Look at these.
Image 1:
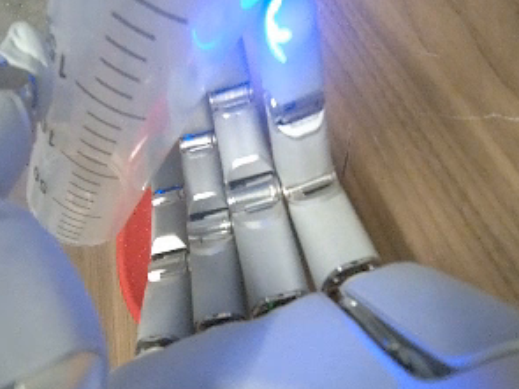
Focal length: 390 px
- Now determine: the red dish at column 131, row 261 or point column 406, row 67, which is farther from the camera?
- The red dish at column 131, row 261.
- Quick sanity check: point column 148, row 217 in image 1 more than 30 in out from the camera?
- No.
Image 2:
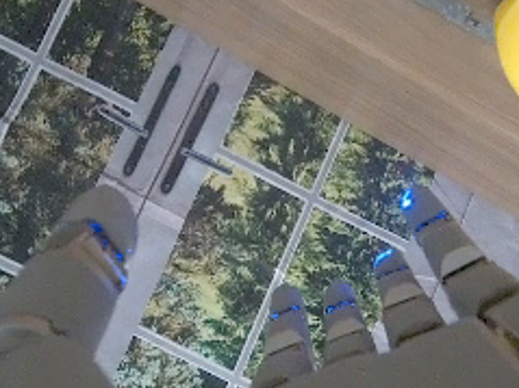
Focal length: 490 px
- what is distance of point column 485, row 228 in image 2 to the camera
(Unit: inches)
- About 20.2 in.
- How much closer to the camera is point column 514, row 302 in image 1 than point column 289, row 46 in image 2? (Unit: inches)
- 11.3 in.
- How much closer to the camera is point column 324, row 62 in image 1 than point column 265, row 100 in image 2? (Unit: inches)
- 11.1 in.
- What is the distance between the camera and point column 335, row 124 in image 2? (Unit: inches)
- About 21.3 in.
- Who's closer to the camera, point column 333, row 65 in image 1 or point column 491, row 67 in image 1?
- Point column 491, row 67 in image 1.
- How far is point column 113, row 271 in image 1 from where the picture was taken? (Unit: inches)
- About 16.5 in.
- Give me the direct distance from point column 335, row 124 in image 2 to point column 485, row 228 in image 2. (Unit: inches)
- About 7.8 in.
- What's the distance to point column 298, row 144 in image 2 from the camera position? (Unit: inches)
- About 21.2 in.
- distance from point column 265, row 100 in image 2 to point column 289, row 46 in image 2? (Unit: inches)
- About 4.1 in.
